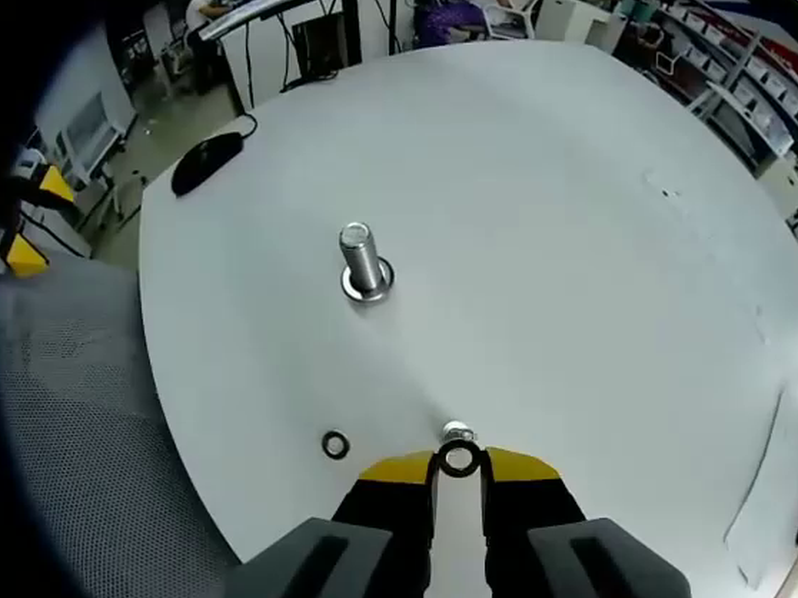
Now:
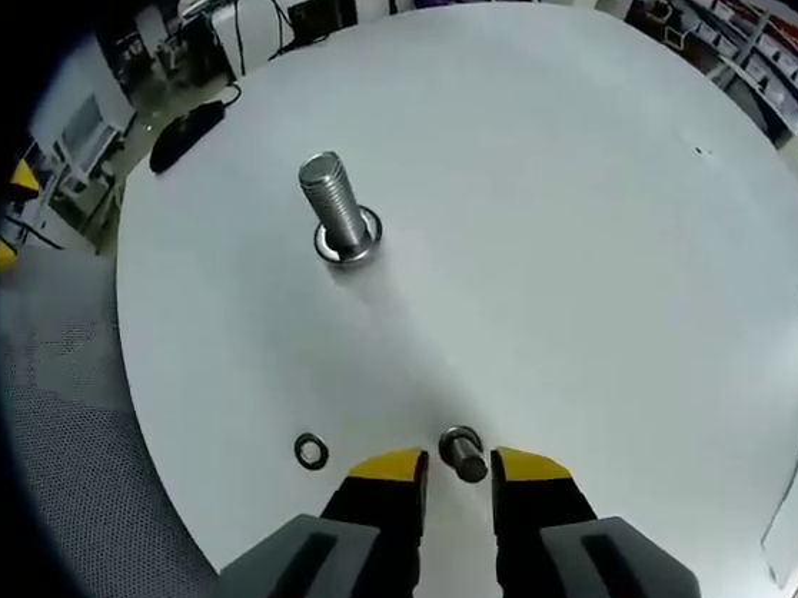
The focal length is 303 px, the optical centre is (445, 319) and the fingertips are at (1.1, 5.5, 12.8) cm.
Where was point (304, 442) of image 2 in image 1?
[329, 437]
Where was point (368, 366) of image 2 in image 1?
[383, 381]
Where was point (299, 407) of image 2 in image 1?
[325, 410]
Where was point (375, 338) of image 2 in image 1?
[389, 361]
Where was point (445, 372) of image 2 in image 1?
[445, 387]
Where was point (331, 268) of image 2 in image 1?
[351, 303]
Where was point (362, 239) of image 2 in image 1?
[379, 283]
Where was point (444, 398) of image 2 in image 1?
[446, 406]
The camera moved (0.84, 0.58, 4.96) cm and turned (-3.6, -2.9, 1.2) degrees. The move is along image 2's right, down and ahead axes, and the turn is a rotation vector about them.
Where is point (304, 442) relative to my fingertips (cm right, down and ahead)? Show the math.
Same point in image 1: (329, 437)
Lens distortion: too large to triangulate
Estimated depth ≈ 13.4 cm
Right of the camera ≈ -7.2 cm
Down from the camera ≈ 6.3 cm
Offset = (right, down, depth) - fingertips = (-7.2, 6.3, 13.4) - (1.1, 5.5, 12.8) = (-8.3, 0.8, 0.6) cm
Between the fingers? no
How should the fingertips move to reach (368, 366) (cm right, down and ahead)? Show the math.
Same point in image 1: (383, 381)
Lens distortion: small
Corrected for the turn = (383, 381) rotated by (3.6, 2.9, -1.2) degrees = (400, 362)
Parallax in x = 400 - 368 = 32 px
Pixels from centre = 400 - 445 = -45 px
Depth = (focal length × move right - pixels from centre × move ahead) / parallax = (303 × 0.84 - (-45) × 4.96) / 32 = (254.52 - (-223.2)) / 32 = 477.72 / 32 = 14.9 cm
Right of the camera = (x - centre x) × depth / focal length = (368 - 445) × 14.9 / 303 = -3.8 cm
Down from the camera = (y - centre y) × depth / focal length = (366 - 319) × 14.9 / 303 = 2.3 cm
Offset = (right, down, depth) - fingertips = (-3.8, 2.3, 14.9) - (1.1, 5.5, 12.8) = (-4.9, -3.2, 2.1) cm
Between the fingers? no
